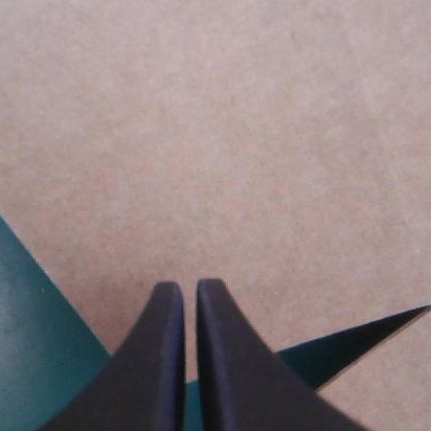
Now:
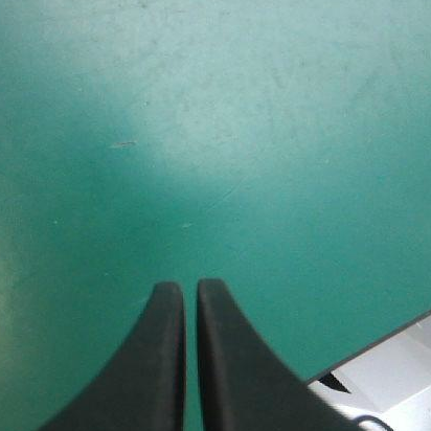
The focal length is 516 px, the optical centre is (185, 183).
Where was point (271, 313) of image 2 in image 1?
hidden
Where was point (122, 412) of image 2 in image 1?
on the gripper
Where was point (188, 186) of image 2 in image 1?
hidden
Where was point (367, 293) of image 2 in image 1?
hidden
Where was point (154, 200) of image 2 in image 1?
hidden
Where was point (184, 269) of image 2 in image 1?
hidden
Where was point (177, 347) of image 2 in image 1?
on the gripper
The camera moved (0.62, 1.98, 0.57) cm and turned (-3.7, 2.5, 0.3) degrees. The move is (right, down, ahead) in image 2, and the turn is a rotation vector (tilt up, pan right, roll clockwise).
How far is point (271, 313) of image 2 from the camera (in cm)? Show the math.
In image 1: hidden, so can't triangulate
Depth by eye: about 21.9 cm
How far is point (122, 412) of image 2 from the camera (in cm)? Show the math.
In image 1: it moves with the camera, so can't triangulate
Depth by eye: about 6.9 cm
